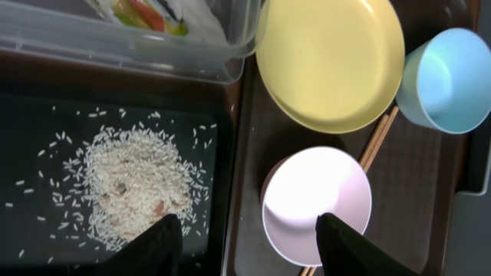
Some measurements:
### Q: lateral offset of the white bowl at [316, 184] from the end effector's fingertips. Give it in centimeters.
Right by 8.1 centimetres.

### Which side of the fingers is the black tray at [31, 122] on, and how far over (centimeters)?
Left by 19.6 centimetres.

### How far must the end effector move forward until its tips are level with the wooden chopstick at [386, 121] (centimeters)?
21.5 centimetres.

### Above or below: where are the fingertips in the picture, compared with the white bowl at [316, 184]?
Below.

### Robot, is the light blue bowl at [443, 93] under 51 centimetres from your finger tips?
Yes.

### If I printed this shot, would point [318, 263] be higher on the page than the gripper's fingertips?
No.

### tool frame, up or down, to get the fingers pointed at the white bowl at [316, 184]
Down.

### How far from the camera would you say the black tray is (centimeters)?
22.5 centimetres.

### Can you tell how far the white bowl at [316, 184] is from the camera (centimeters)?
29.2 centimetres.

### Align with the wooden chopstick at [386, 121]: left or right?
Right.

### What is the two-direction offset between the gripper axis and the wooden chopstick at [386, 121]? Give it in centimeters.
Right by 17.3 centimetres and down by 4.4 centimetres.

